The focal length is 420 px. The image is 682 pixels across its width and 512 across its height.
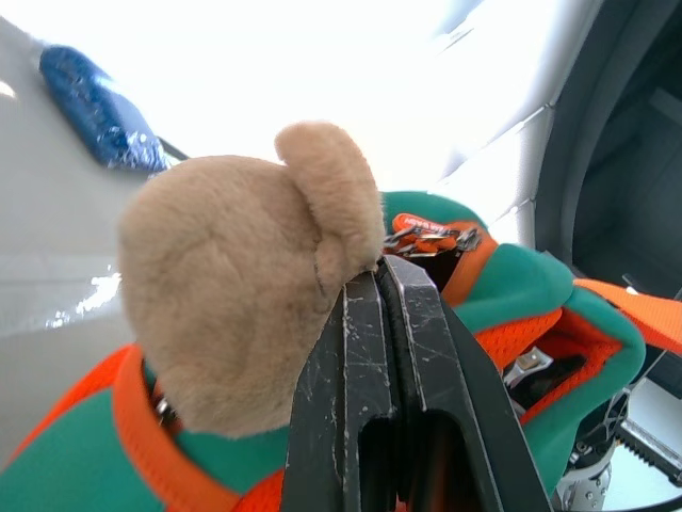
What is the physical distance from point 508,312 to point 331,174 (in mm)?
60

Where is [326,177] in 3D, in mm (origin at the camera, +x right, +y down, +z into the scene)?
(-3, -18, 92)

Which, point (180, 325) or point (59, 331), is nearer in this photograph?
point (180, 325)

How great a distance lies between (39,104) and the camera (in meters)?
0.488

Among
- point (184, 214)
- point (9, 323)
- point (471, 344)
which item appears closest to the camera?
point (471, 344)

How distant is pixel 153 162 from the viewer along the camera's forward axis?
22.47 inches

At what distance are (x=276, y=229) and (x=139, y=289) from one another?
33mm

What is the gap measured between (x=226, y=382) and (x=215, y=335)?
0.011 meters

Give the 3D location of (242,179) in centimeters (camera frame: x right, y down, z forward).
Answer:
(-2.3, -1.8, 9.8)

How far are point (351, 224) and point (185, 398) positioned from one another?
52 mm

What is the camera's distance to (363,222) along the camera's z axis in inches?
3.61

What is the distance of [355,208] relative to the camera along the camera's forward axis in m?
0.092

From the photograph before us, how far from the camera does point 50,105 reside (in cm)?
51.1

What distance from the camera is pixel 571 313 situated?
0.120m

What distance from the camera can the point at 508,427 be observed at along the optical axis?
0.057m

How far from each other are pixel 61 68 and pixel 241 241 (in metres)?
0.560

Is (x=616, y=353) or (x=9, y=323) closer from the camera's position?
(x=616, y=353)

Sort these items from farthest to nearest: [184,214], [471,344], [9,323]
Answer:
[9,323]
[184,214]
[471,344]

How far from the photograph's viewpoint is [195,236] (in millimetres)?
93

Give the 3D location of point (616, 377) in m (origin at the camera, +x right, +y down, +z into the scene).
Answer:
(0.077, 0.033, 0.116)

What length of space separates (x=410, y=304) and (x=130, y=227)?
62mm

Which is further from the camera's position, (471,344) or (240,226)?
(240,226)

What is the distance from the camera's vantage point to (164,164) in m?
0.609
